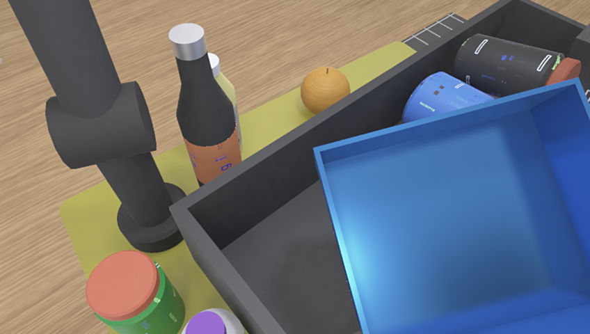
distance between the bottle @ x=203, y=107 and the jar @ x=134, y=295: 7.0 inches.
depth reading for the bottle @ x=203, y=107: 14.6 inches.
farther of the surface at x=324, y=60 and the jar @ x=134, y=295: The surface at x=324, y=60.
